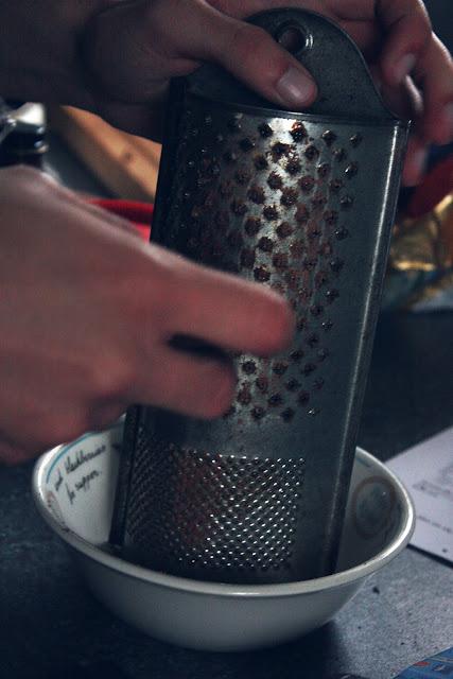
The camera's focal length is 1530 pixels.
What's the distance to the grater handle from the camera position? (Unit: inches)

25.2

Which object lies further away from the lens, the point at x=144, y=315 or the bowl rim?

bowl rim

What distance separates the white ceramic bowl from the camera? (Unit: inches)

25.0

